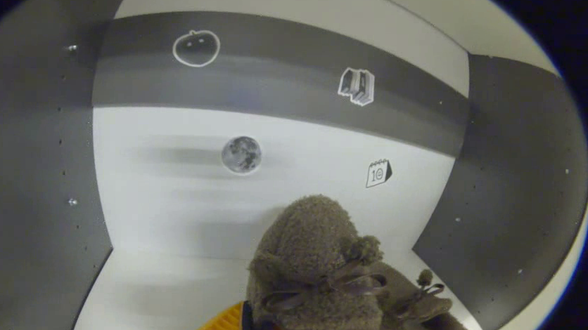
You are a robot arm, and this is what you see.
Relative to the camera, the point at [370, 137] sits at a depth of 26.2 cm.
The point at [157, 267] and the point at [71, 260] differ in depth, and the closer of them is the point at [71, 260].
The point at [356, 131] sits 25.3 cm from the camera.
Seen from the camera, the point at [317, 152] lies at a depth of 24.6 cm.
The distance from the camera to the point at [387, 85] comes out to 24.5 cm.
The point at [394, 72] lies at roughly 24.2 cm from the camera.
